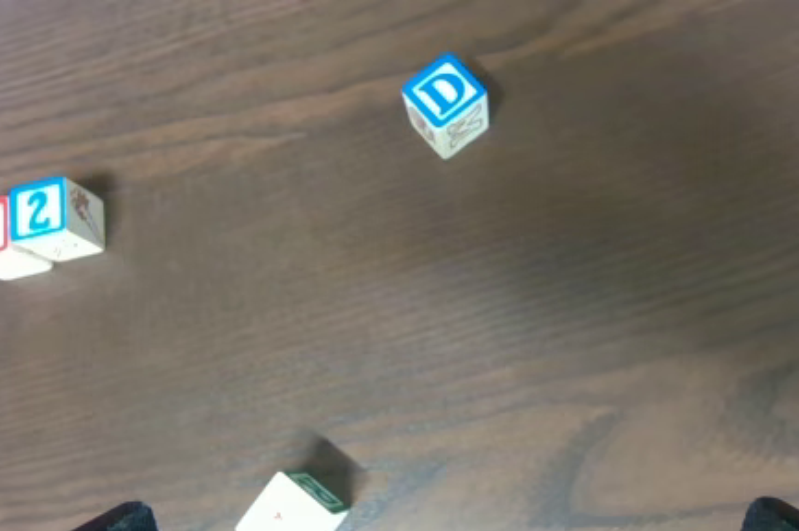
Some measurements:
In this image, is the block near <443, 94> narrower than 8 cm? yes
